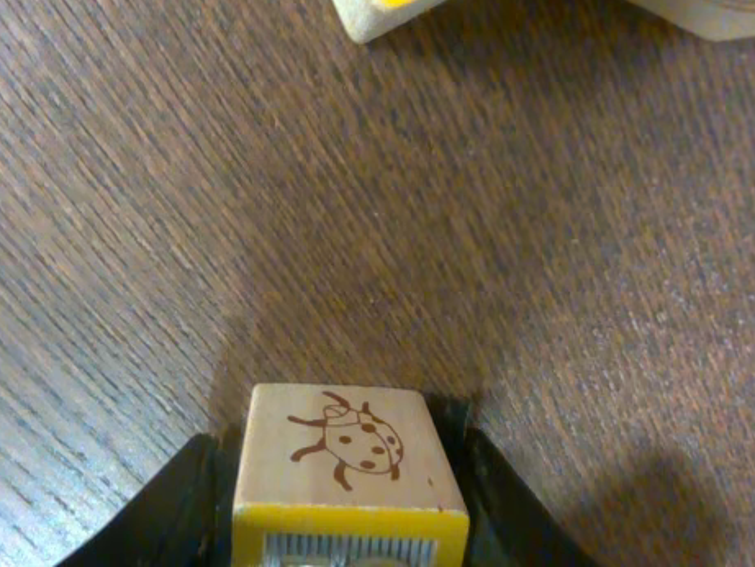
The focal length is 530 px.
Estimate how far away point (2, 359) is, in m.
0.094
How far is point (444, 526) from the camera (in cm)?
6.9
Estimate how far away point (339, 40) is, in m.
0.079
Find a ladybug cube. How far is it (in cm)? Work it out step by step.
Position in the image: (348, 498)
Opposite edges: (239, 474), (452, 474)
Apparent size = 452 - 239 = 213 px
True size ≈ 3.0 cm
Depth = focal length · true size / apparent size = 530 · 3.0 / 213 = 7.5 cm
